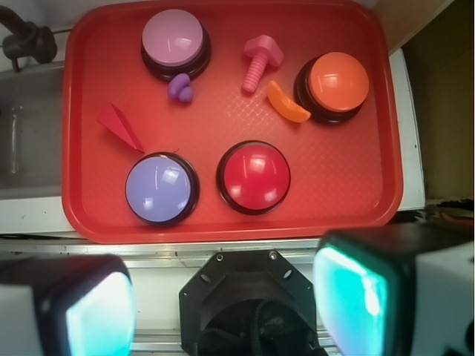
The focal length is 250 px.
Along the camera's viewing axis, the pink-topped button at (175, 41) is 276 millimeters out.
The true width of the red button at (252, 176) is 83 millimeters.
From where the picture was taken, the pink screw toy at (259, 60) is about 285 millimeters away.
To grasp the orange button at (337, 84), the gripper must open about 73 millimeters.
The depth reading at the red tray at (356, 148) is 303 millimeters.
